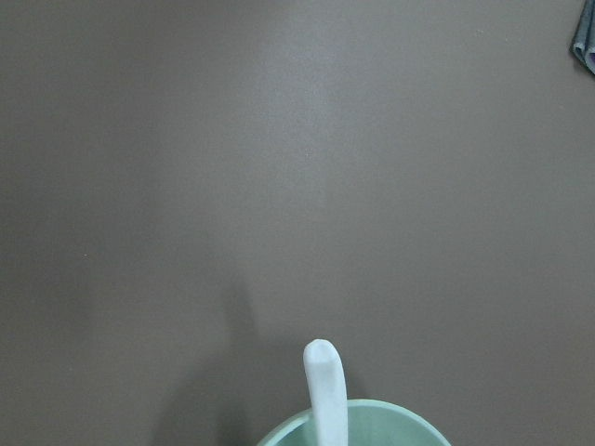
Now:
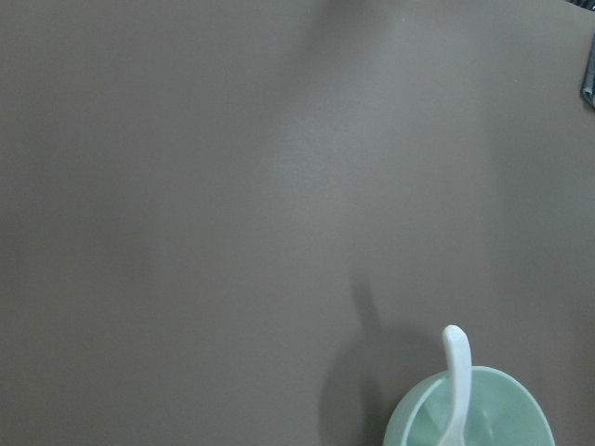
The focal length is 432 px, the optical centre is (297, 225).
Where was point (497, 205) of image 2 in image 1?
[444, 183]
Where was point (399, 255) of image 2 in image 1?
[294, 242]
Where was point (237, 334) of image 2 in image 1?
[35, 343]
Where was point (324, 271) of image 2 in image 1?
[180, 261]
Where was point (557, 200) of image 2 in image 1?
[529, 179]
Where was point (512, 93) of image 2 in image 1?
[475, 45]
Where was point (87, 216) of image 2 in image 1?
out of view
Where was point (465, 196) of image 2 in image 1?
[398, 170]
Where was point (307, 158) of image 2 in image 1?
[171, 112]
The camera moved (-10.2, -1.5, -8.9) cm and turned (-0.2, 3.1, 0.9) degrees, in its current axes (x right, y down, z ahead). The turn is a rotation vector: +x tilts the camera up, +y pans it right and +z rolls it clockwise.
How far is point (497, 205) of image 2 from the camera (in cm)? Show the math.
Match in image 1: (444, 183)
Lens distortion: small
Without the rotation = (444, 183) rotated by (0.2, -3.1, -0.9) degrees = (418, 180)
Disparity in x = 418 - 497 = -79 px
Pixels from centre = 418 - 297 = 121 px
Depth = (focal length · move right - pixels from centre · move ahead) / disparity = (432 · (-10.2) - 121 · (-8.9)) / (-79) = (-4406.4 - (-1076.9)) / (-79) = -3329.5 / (-79) = 42.1 cm
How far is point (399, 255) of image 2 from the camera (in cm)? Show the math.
Match in image 1: (294, 242)
Lens distortion: small
Without the rotation = (294, 242) rotated by (0.2, -3.1, -0.9) degrees = (271, 241)
Disparity in x = 271 - 399 = -128 px
Pixels from centre = 271 - 297 = -26 px
Depth = (focal length · move right - pixels from centre · move ahead) / disparity = (432 · (-10.2) - (-26) · (-8.9)) / (-128) = (-4406.4 - 231.4) / (-128) = -4637.8 / (-128) = 36.2 cm
